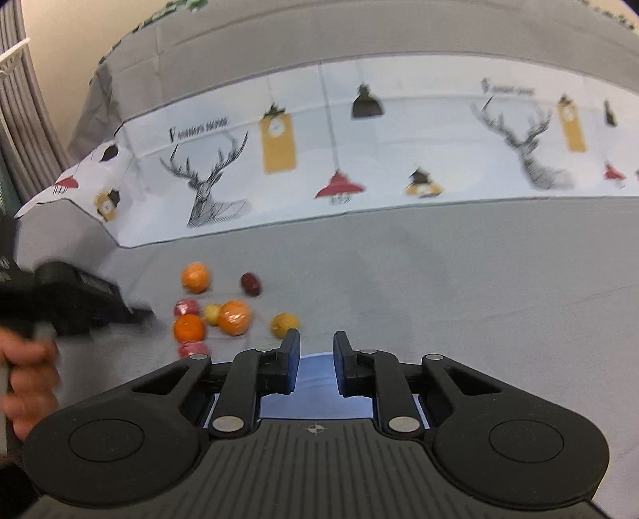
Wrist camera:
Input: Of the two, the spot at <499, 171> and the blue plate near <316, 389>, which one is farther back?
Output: The spot at <499, 171> is farther.
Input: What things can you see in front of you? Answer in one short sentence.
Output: I can see a black gripper, a hand beside a black device, several small fruit-like items, a light blue object and a grey cloth with a printed white band.
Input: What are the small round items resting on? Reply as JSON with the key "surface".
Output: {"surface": "grey cloth"}
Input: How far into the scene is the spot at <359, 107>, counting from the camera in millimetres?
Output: Roughly 472 millimetres.
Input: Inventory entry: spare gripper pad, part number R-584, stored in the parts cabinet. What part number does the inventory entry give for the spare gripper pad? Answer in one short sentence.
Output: The part number is R-584.
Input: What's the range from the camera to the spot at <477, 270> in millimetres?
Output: 312 millimetres or so.
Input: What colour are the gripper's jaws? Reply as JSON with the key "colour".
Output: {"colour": "black"}
